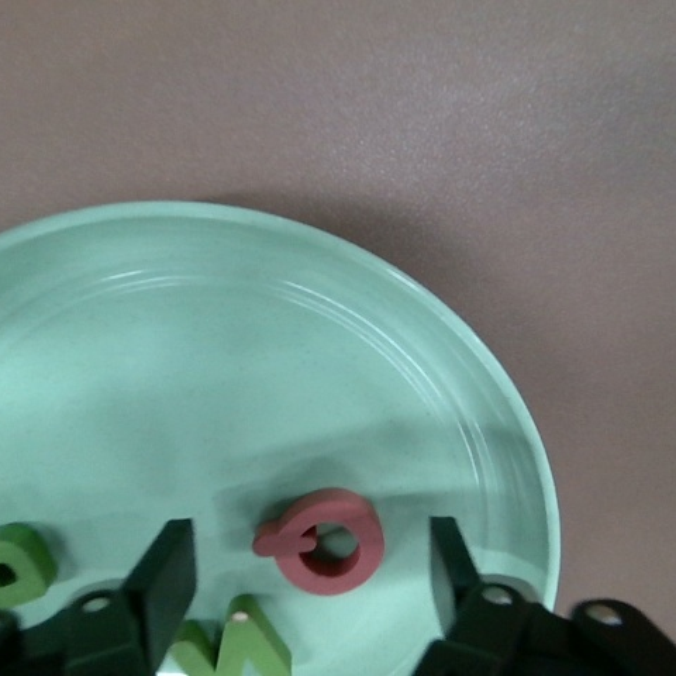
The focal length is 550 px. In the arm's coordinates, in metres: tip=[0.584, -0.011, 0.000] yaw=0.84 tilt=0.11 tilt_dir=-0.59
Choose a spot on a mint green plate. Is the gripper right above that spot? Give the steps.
Mint green plate: at (116, 369)
Spot straight below the gripper: (310, 538)
Offset right in the picture ≈ -0.053 m
Offset up in the picture ≈ 0.053 m
Picture right, in the arm's axes = (cos(yaw), sin(yaw)) = (cos(0.84), sin(0.84)) = (0.667, 0.745)
Picture up, in the arm's axes = (-sin(yaw), cos(yaw)) = (-0.745, 0.667)
Move = offset right * picture right + offset up * picture up = -0.053 * (0.667, 0.745) + 0.053 * (-0.745, 0.667) = (-0.075, -0.004) m
New position = tip + move = (0.584, -0.011) + (-0.075, -0.004) = (0.509, -0.015) m
Length of the move = sqrt((-0.075)^2 + (-0.004)^2) = 0.075 m
Lined up (within 0.02 m)? 0.075 >= 0.02, so no
